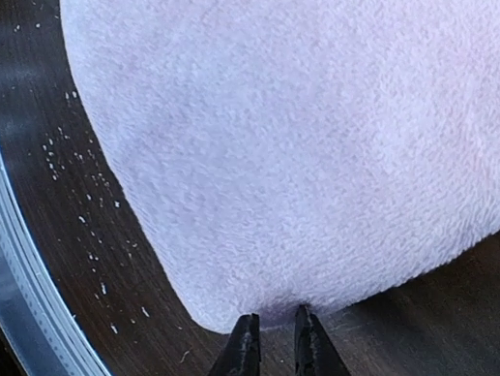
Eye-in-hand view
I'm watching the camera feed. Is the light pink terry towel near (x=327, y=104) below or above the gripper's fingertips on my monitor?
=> Above.
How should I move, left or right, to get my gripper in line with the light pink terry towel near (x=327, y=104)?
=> Right.
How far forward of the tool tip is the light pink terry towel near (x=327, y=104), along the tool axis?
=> Approximately 2.0 centimetres.
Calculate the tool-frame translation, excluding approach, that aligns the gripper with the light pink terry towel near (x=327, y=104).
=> Right by 1.3 centimetres, up by 6.5 centimetres.
